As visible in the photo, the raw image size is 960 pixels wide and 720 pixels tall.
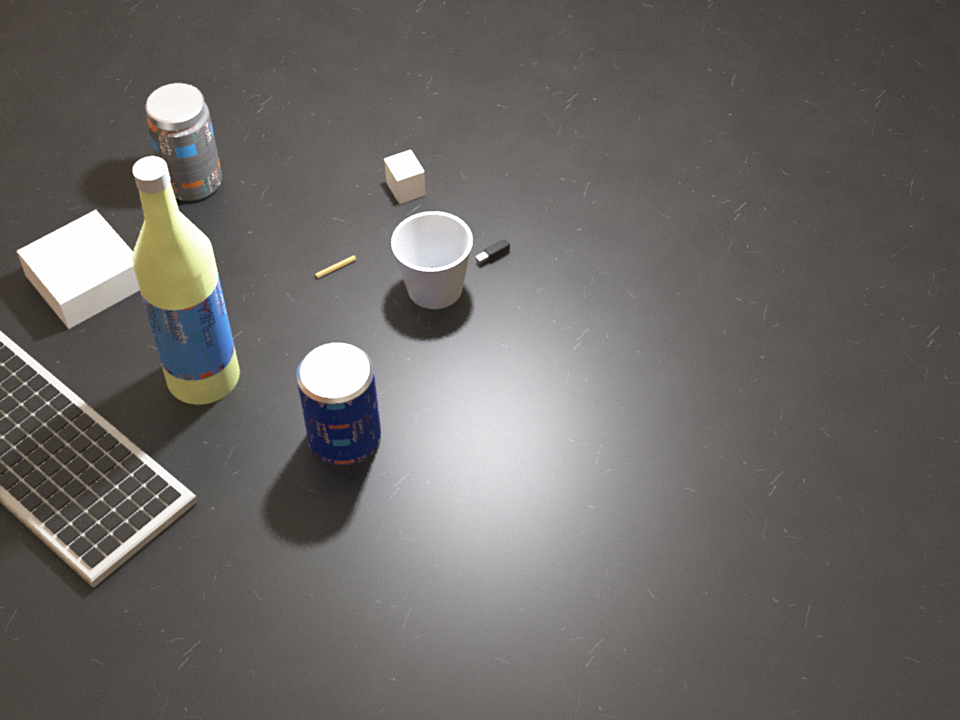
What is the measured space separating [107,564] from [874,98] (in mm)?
1047

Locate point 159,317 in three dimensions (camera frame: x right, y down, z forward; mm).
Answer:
(-309, -41, 1525)

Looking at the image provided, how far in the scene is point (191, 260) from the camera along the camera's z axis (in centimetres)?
148.0

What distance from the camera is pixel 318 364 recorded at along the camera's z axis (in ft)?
4.973

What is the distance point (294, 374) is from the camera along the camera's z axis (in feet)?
5.410

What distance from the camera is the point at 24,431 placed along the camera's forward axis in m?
1.593

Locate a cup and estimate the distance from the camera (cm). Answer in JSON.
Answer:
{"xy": [432, 251], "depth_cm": 171.8}

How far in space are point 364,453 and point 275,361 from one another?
0.539 ft

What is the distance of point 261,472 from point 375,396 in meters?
0.144

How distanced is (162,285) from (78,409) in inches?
8.02

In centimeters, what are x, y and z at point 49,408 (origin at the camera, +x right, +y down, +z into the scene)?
(-43.8, 4.9, 160.7)

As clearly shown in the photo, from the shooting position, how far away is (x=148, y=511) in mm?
1526

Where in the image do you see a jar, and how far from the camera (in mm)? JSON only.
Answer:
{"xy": [184, 140], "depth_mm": 1732}

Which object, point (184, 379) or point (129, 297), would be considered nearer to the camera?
point (184, 379)

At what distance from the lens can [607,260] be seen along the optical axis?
1739mm

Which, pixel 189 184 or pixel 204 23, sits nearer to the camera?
pixel 189 184

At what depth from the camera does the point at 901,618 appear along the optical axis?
145.5 centimetres

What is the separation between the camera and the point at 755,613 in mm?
1461

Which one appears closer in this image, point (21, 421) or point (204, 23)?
point (21, 421)
